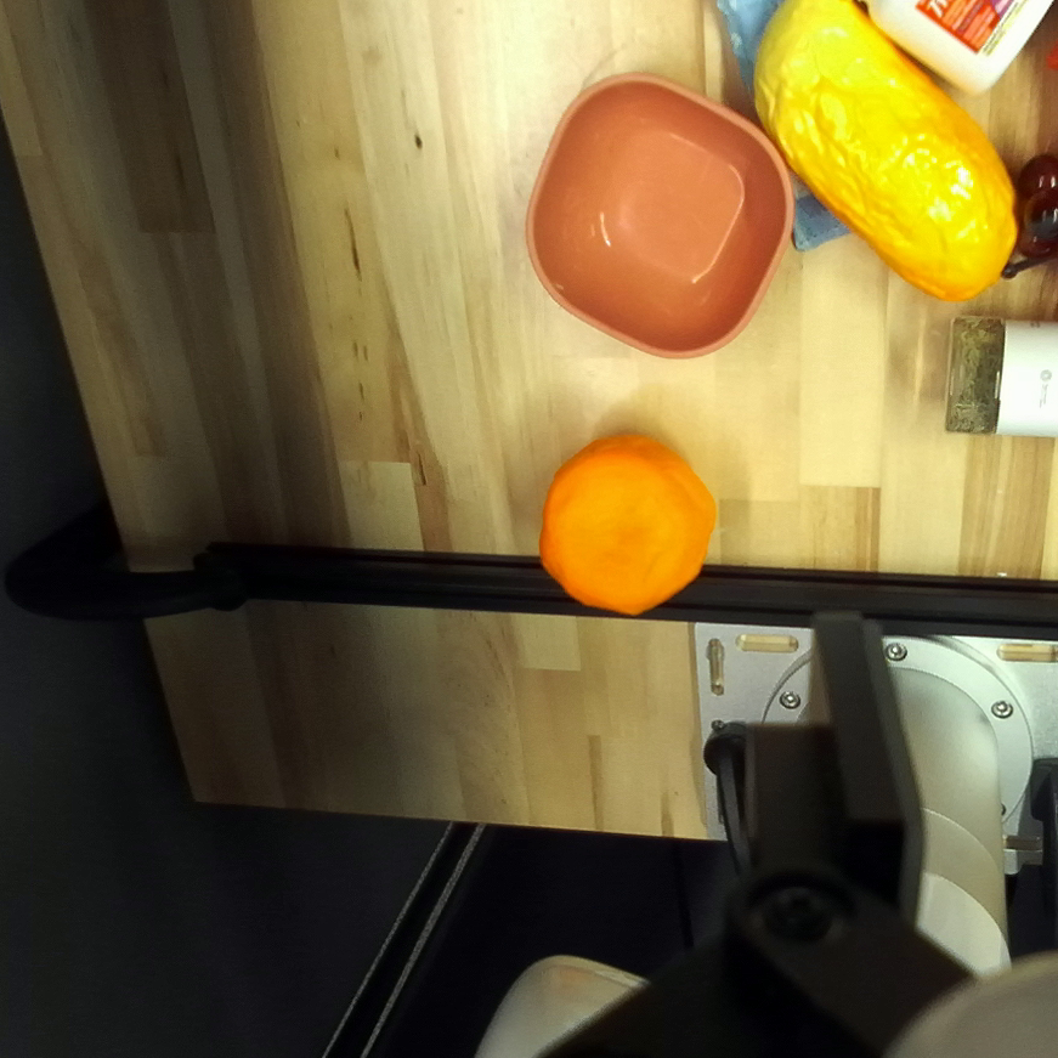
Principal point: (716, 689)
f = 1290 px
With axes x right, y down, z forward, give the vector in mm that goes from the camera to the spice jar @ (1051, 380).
(123, -107, 473)
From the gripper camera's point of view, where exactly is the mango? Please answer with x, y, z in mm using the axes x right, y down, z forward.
(56, -180, 438)
